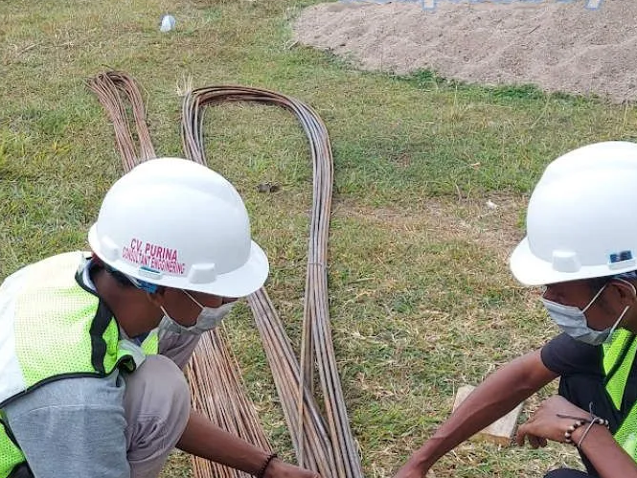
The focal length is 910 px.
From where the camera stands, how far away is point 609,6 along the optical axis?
7.45 metres

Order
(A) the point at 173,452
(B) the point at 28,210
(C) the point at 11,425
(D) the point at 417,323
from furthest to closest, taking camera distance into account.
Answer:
(B) the point at 28,210, (D) the point at 417,323, (A) the point at 173,452, (C) the point at 11,425

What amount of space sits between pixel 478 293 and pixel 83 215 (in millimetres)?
2188

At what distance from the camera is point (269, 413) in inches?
138

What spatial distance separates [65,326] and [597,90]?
527cm

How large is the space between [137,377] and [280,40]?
593cm

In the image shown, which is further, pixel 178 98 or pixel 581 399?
pixel 178 98

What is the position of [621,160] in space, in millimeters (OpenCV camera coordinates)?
(673, -174, 2064)

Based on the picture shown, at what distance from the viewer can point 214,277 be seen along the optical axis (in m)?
2.22

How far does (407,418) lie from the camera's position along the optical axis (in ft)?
11.4

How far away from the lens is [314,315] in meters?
3.96

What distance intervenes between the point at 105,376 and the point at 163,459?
1.62ft

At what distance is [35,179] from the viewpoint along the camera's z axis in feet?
17.2

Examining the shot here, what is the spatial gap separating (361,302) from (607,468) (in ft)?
7.14

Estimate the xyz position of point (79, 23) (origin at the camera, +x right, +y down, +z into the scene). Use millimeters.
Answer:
(-2167, -1957, 8203)

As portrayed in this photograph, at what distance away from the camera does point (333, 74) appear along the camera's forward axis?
7.07 m

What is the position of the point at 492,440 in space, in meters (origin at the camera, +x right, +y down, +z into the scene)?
(0.64, 0.73, 3.33)

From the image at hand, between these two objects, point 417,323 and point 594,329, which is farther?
point 417,323

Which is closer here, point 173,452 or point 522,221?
point 173,452

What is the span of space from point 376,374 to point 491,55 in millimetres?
3982

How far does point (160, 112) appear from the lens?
6328mm

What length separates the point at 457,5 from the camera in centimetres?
813

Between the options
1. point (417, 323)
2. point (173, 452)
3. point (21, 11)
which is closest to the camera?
point (173, 452)
